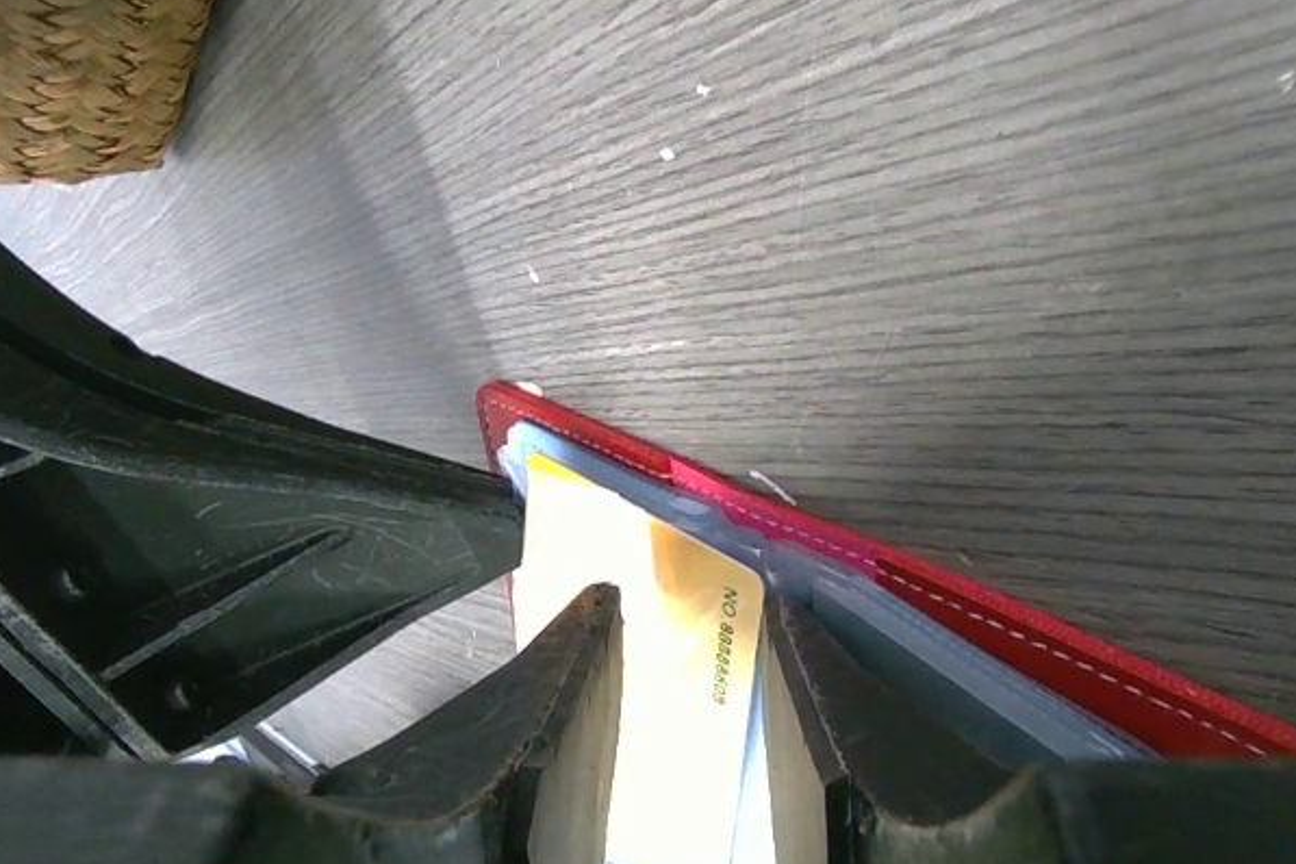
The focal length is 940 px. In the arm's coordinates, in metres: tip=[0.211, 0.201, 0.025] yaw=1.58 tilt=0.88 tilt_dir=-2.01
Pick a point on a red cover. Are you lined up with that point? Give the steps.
Red cover: pixel (1166, 710)
Going straight down, the gripper lands at: (711, 603)
Gap right in the picture ≈ 0.066 m
Gap up in the picture ≈ 0.016 m (as if seen from straight overhead; perspective puts the point's pixel below the landing spot)
Picture right, in the arm's axes = (cos(yaw), sin(yaw)) = (cos(1.58), sin(1.58)) = (-0.009, 1.000)
Picture up, in the arm's axes = (-sin(yaw), cos(yaw)) = (-1.000, -0.009)
Move = gap right × picture right + gap up × picture up = 0.066 × (-0.009, 1.000) + 0.016 × (-1.000, -0.009) = (-0.017, 0.066) m
Target = tip + move = (0.211, 0.201) + (-0.017, 0.066) = (0.194, 0.267) m
Length of the move = √((-0.017)² + 0.066²) = 0.068 m
Lined up (within 0.02 m)? 0.068 ≥ 0.02, so no
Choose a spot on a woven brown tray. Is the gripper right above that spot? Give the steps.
Woven brown tray: pixel (29, 72)
Going straight down, the gripper lands at: (711, 603)
Gap right in the picture ≈ -0.172 m
Gap up in the picture ≈ 0.069 m
Picture right, in the arm's axes = (cos(yaw), sin(yaw)) = (cos(1.58), sin(1.58)) = (-0.009, 1.000)
Picture up, in the arm's axes = (-sin(yaw), cos(yaw)) = (-1.000, -0.009)
Move = gap right × picture right + gap up × picture up = -0.172 × (-0.009, 1.000) + 0.069 × (-1.000, -0.009) = (-0.067, -0.173) m
Target = tip + move = (0.211, 0.201) + (-0.067, -0.173) = (0.144, 0.028) m
Length of the move = √((-0.067)² + (-0.173)²) = 0.186 m
Lined up (within 0.02 m)? 0.186 ≥ 0.02, so no
